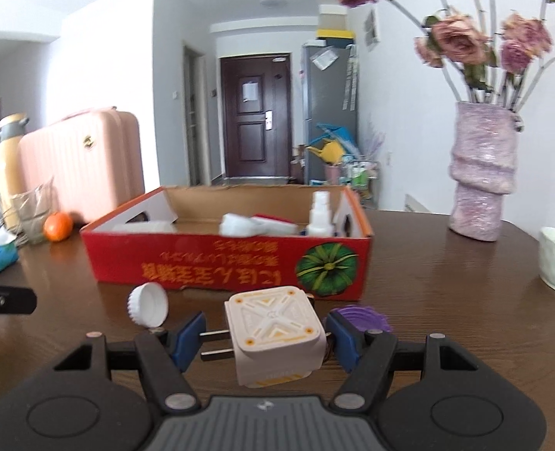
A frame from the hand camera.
depth from camera for pixel column 287, row 8
3.24m.
Quick one: pixel column 126, row 124 nearer the lens than pixel column 257, row 113? True or false?
True.
How far off is pixel column 242, row 63 from whoever took this picture?
4.21m.
Please tell me the depth of pixel column 134, row 284 as seen from the camera.
0.31m.
Compare the depth of pixel column 370, row 366 and pixel column 111, row 41; which is closer to the camera?
Pixel column 370, row 366.
